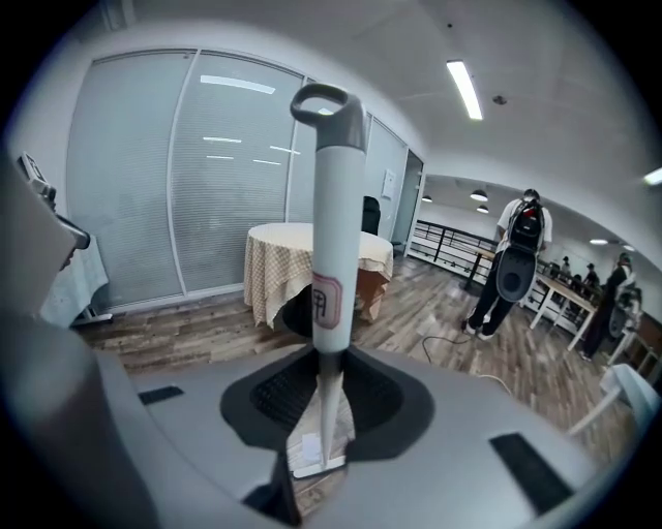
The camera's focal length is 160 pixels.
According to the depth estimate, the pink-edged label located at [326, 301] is 3.1 in from the camera.
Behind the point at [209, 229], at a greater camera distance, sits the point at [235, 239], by 7.1 in.
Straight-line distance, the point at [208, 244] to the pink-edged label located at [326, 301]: 63.4 in.
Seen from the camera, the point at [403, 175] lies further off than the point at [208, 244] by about 54.8 in.
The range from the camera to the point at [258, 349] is 36.9 in.
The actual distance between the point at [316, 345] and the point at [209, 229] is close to 62.0 in.
